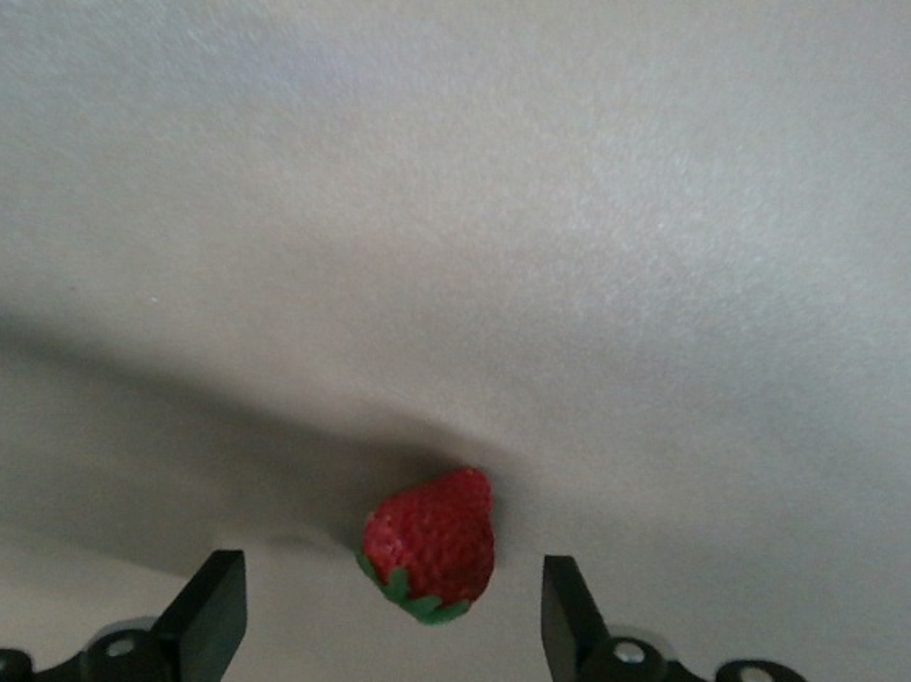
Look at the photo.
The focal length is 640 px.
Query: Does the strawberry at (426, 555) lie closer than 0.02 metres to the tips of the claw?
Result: No
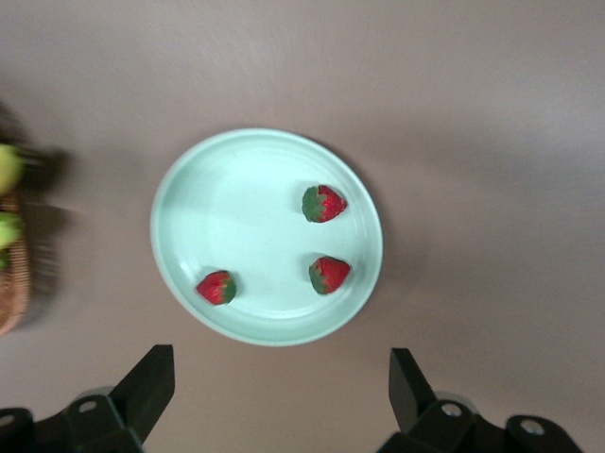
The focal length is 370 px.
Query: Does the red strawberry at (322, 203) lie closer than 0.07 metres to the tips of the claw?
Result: No
